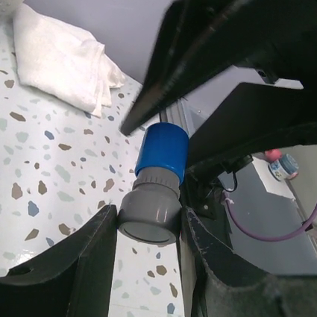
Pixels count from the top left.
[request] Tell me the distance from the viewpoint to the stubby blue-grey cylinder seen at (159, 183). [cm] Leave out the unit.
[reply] 14.5
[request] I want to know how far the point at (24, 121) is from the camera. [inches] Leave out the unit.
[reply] 15.4
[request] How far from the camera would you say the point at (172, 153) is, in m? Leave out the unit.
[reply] 0.159
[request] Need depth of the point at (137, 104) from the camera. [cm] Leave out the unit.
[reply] 16.9
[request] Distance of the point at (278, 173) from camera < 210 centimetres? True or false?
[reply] true
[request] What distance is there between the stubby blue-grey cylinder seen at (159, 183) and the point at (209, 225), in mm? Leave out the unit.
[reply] 404
